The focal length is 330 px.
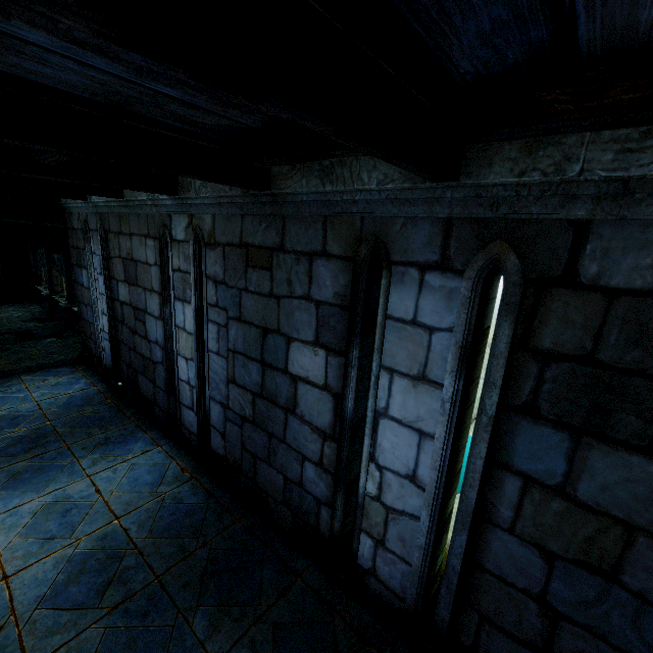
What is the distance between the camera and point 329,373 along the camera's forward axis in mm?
3342

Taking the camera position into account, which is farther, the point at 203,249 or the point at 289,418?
the point at 203,249

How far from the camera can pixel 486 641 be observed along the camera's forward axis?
270 centimetres

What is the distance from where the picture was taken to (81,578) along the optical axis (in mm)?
3504

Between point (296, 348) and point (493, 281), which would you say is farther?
point (296, 348)

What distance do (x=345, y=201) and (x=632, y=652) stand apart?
371cm

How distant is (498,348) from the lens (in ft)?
7.47

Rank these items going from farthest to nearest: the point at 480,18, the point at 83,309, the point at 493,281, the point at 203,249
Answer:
the point at 83,309, the point at 203,249, the point at 493,281, the point at 480,18

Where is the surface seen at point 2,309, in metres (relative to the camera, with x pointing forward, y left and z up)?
(16.69, 16.56, 0.86)

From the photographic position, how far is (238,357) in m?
4.34

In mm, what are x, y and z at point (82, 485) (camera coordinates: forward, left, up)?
(4742, 3549, -2304)

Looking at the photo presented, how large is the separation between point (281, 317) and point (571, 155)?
2.78 meters

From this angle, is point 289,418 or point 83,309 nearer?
point 289,418

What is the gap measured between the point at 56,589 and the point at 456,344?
467 centimetres

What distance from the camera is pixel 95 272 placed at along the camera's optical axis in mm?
7445

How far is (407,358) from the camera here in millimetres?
2756

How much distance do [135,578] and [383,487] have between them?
9.53 ft

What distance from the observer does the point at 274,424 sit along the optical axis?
4074mm

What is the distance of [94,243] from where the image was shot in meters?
7.18

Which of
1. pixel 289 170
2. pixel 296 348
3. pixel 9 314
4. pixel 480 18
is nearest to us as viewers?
pixel 480 18

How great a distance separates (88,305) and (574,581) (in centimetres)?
995

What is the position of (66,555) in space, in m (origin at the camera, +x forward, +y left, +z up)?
(3.73, 2.97, -2.62)

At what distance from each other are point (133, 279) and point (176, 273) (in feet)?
5.54
